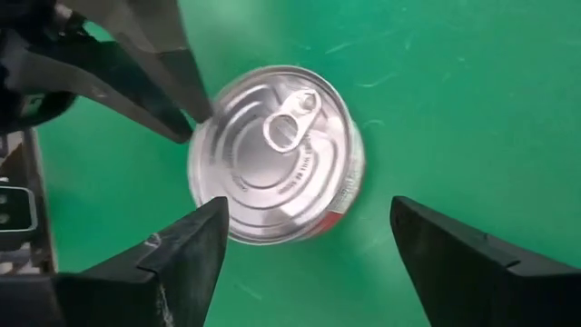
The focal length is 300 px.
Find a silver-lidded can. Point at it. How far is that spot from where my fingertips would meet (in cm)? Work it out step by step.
Where the fingertips would meet: pixel (317, 211), depth ≈ 10.9 cm
Silver-lidded can: pixel (277, 155), depth ≈ 13.6 cm
Forward = object depth − fingertip depth = 13.6 − 10.9 = 2.7 cm
Right of the fingertips ≈ -1.6 cm
Down from the fingertips ≈ -2.1 cm
Distance = √(forward² + right² + down²) = √(2.7² + (-1.6)² + (-2.1)²) = 3.8 cm
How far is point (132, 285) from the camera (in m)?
0.050
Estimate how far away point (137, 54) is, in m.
0.125
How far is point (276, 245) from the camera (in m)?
0.160
